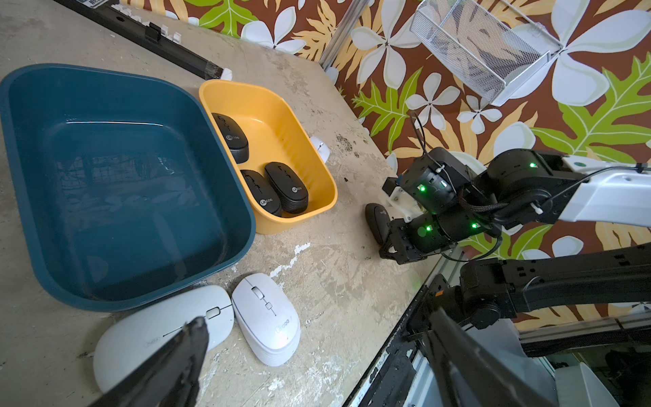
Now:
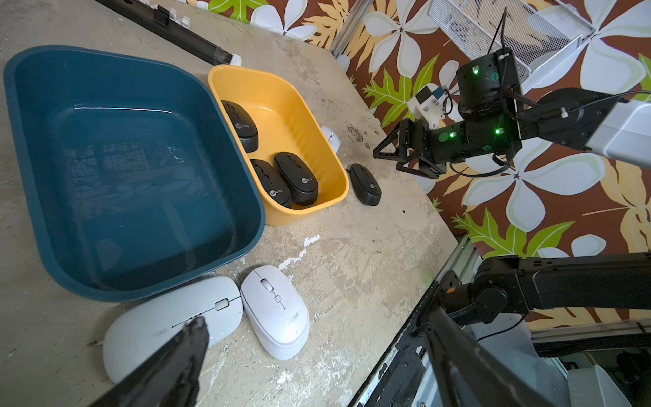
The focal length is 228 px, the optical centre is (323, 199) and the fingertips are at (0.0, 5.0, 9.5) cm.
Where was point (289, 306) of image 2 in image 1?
[280, 313]
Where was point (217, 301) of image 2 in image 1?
[208, 309]
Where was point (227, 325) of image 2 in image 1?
[218, 333]
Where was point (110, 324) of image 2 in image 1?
[100, 336]
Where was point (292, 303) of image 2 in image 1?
[283, 309]
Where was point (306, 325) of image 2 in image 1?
[297, 332]
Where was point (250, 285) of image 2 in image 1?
[241, 293]
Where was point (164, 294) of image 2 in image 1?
[155, 304]
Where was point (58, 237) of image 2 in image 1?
[49, 249]
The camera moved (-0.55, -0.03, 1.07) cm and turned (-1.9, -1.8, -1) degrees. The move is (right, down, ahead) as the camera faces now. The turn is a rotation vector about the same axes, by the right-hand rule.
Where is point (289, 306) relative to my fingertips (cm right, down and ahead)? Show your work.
In image 1: (280, 313)
Lens distortion: small
With the camera's turn undone = (280, 313) rotated by (1.9, 1.8, 1) degrees = (286, 302)
Disparity in y = 302 - 306 = -4 px, too small to triangulate
Depth ~ 25.7 cm
Right of the camera ~ -3.8 cm
Down from the camera ~ 11.3 cm
Offset = (right, down, depth) - fingertips = (-3.8, 11.3, 25.7) - (0.0, 5.0, 9.5) = (-3.8, 6.3, 16.2) cm
Would the fingertips close on that exact spot? no
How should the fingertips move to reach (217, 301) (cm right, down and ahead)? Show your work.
In image 1: (208, 309)
Lens distortion: small
With the camera's turn undone = (208, 309) rotated by (1.9, 1.8, 1) degrees = (217, 296)
Disparity in y = 296 - 301 = -5 px, too small to triangulate
Depth ~ 22.5 cm
Right of the camera ~ -10.5 cm
Down from the camera ~ 9.4 cm
Offset = (right, down, depth) - fingertips = (-10.5, 9.4, 22.5) - (0.0, 5.0, 9.5) = (-10.5, 4.4, 13.0) cm
Would the fingertips close on that exact spot? no
